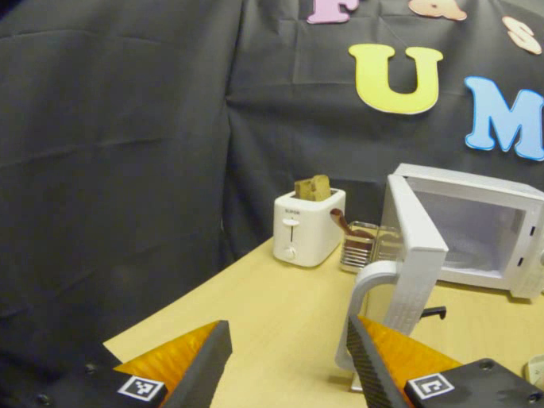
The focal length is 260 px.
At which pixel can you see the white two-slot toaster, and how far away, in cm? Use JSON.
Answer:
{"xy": [308, 226], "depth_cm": 56.0}

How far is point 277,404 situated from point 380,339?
0.243m

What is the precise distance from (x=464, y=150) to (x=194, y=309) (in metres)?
0.984

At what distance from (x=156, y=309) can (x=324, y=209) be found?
2.327 ft

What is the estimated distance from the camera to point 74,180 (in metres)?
0.515

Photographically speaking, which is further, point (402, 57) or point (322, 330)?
point (402, 57)

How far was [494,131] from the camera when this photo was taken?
0.616 metres

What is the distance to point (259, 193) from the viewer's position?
102.9cm

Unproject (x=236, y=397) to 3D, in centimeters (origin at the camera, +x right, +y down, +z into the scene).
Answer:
(-5.3, 28.0, 23.3)

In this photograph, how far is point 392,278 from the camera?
0.563 feet

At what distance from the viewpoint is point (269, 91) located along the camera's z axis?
90.8cm

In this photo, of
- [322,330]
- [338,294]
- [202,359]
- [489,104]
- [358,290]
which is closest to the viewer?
[202,359]

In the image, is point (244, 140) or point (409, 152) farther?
point (244, 140)

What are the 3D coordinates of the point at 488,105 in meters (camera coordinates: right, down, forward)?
(0.766, -0.417, 0.592)

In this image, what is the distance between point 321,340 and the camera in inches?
13.63

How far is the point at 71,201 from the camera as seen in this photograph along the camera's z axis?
0.517 m

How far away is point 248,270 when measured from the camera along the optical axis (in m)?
0.578

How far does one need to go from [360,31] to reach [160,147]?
0.895m
